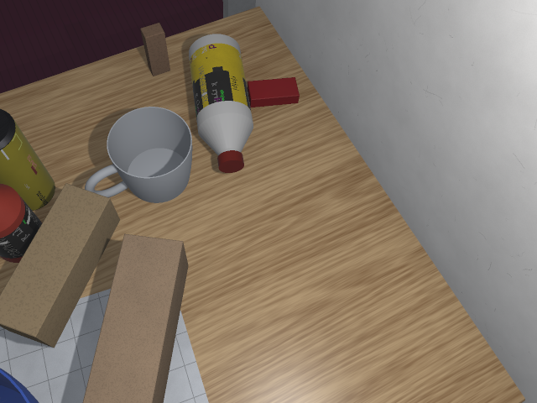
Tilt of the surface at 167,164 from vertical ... 90°
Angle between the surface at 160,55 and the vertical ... 0°
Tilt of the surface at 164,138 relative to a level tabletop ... 82°
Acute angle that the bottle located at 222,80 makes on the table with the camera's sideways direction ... 81°
